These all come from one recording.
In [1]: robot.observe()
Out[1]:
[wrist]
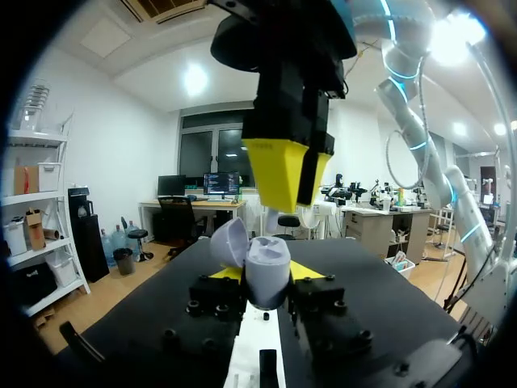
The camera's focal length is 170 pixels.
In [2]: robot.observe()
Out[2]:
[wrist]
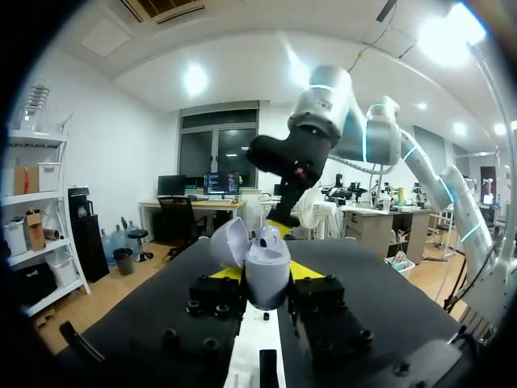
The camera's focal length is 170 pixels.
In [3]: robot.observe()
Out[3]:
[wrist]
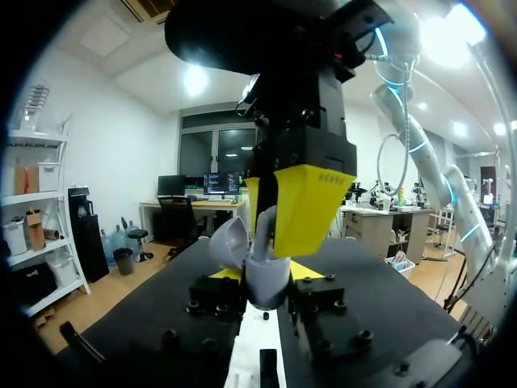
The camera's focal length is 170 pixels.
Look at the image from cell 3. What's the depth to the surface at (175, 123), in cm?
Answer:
Depth: 294 centimeters.
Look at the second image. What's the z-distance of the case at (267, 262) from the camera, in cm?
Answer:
Its depth is about 9 centimeters.
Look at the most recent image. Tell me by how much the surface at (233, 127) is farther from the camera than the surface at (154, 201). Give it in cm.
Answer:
Just about 68 centimeters.
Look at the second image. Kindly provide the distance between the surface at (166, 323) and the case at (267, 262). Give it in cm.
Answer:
Around 28 centimeters.
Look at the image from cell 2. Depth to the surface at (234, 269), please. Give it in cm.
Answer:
Close to 10 centimeters.
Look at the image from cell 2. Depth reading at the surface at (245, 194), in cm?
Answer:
It's roughly 284 centimeters from the lens.
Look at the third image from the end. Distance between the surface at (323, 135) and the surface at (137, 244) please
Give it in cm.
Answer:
approx 256 centimeters
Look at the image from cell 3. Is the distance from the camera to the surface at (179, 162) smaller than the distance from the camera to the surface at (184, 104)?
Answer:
Nope
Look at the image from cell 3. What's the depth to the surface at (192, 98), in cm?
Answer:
Maybe 238 centimeters.
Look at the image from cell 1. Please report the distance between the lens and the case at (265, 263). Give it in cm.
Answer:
Close to 8 centimeters.
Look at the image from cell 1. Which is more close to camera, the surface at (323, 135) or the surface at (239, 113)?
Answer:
The closer one is the surface at (323, 135).
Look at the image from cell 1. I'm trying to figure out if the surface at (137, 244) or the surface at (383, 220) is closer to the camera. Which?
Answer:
The surface at (383, 220) is closer to the camera.
